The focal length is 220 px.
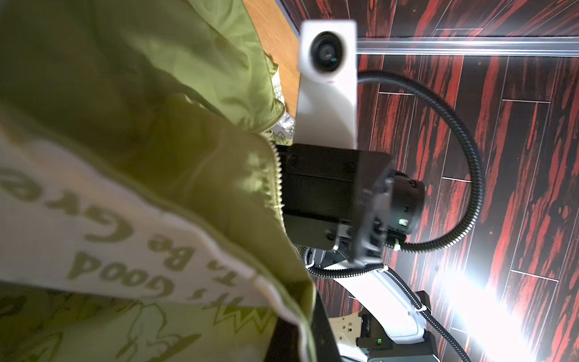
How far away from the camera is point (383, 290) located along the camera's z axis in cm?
30.1

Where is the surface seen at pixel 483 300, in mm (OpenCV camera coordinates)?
(601, 348, 645)

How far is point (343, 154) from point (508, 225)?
77.2 cm

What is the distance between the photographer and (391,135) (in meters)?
0.691

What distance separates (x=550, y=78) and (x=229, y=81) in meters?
0.833

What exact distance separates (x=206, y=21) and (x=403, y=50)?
0.623 meters

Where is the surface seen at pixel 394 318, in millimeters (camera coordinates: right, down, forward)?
(160, 195, 323)

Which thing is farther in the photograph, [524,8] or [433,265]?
[433,265]

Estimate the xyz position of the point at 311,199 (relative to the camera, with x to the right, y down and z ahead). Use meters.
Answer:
(0.016, 0.013, 0.152)

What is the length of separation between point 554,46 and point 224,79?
0.830m

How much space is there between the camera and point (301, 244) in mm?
156

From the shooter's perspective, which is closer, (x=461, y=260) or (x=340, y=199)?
(x=340, y=199)

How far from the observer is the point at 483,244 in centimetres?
63.1

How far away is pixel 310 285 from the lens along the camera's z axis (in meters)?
0.086

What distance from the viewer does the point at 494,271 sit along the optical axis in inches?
24.67

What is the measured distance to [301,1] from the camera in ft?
1.765

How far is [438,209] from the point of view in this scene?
0.664m

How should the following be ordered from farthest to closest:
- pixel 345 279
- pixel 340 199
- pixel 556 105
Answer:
1. pixel 556 105
2. pixel 345 279
3. pixel 340 199

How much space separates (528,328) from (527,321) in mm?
20

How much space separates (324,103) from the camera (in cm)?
15.1

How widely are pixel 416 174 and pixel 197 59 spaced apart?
2.200ft

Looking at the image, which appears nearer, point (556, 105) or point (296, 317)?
point (296, 317)

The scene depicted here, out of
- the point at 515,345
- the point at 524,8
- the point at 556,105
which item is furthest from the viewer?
the point at 515,345
